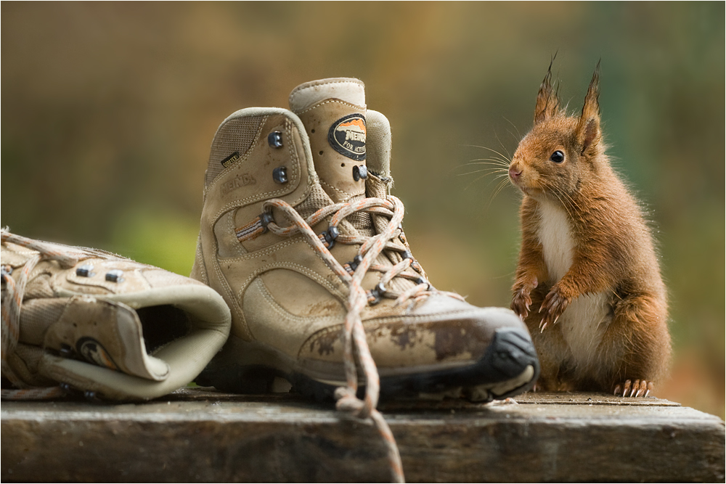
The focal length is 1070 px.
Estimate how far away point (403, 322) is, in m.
0.675
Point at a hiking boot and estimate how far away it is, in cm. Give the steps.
Pixel: (334, 264)
Edges: (221, 125), (479, 400)
Size in pixels = √((479 − 221)² + (400 − 125)²) = 377 px
Physical size ≈ 26.1 cm
Depth = focal length × physical size ÷ size in pixels = 1070 × 26.1 ÷ 377 = 74.1 cm
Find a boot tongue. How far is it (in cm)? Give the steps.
Pixel: (335, 133)
Edges: (324, 79), (348, 199)
Size in pixels = √((348 − 324)² + (199 − 79)²) = 122 px
Physical size ≈ 8.7 cm
Depth = focal length × physical size ÷ size in pixels = 1070 × 8.7 ÷ 122 = 76.3 cm
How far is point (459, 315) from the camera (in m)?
0.667
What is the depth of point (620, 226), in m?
0.876
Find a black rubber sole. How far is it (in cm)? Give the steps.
Pixel: (469, 377)
Edges: (199, 383), (539, 366)
Size in pixels = √((539 − 199)² + (383 − 366)²) = 340 px
Physical size ≈ 21.0 cm
Depth = focal length × physical size ÷ size in pixels = 1070 × 21.0 ÷ 340 = 66.1 cm
